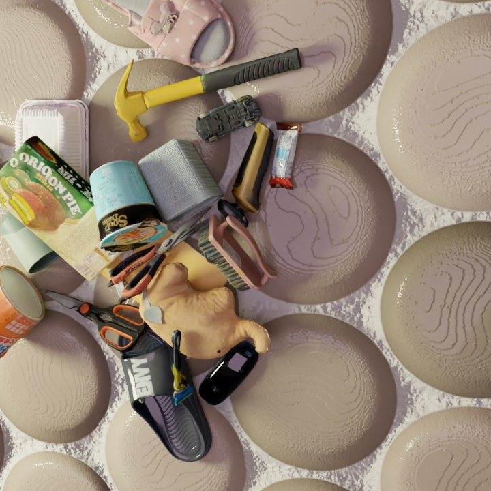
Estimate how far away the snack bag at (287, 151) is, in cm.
97.7
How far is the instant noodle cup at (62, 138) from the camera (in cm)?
109.8
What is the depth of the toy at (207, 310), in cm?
102.9
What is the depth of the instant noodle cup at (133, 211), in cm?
98.2
